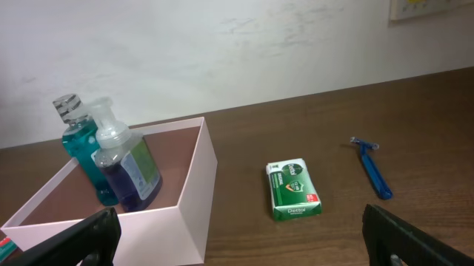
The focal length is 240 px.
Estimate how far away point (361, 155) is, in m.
0.361
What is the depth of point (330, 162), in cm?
37.3
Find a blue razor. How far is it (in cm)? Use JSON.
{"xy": [382, 189], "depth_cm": 29.7}
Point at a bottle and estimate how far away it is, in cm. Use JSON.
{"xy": [126, 165], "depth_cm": 32.3}
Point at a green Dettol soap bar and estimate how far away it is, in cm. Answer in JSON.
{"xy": [295, 198], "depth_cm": 28.9}
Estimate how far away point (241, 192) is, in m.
0.353
